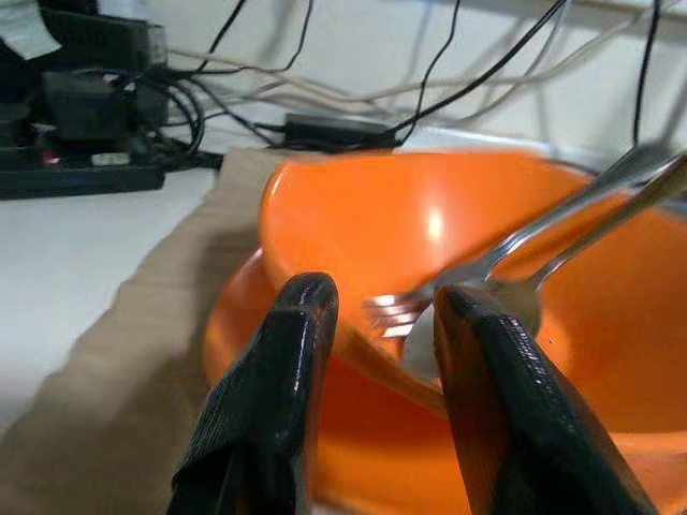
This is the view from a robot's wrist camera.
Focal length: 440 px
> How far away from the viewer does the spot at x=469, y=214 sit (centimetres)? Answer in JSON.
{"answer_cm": 24.8}
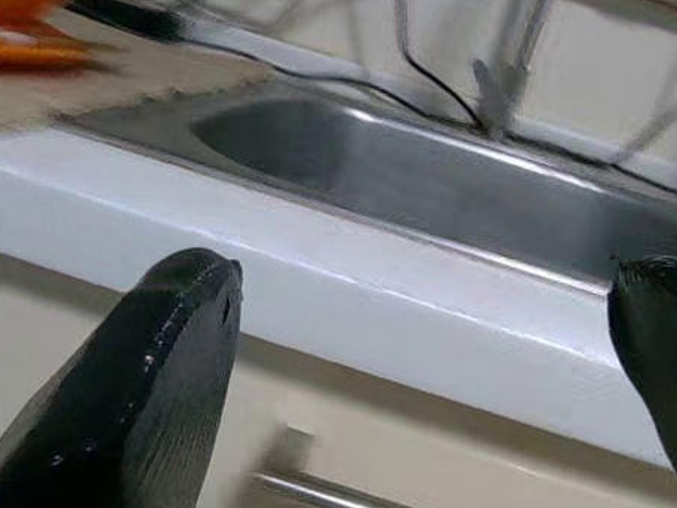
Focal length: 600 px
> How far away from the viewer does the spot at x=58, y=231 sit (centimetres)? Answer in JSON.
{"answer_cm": 22.5}
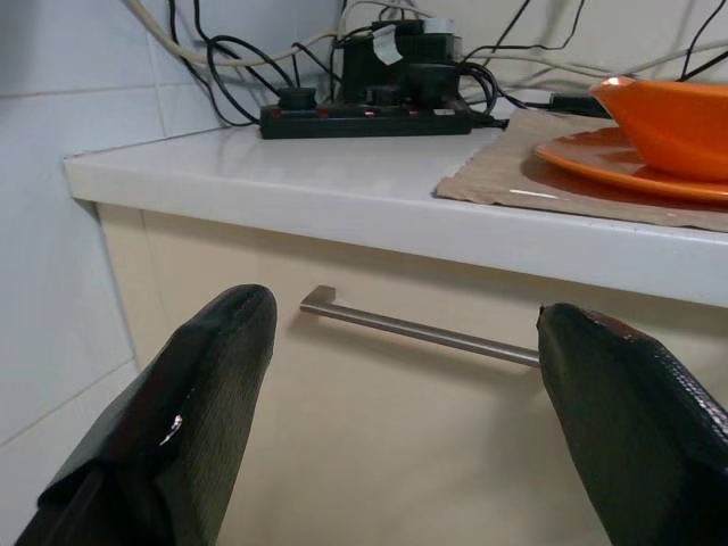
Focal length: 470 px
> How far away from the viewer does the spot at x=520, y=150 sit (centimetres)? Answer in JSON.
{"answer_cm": 43.4}
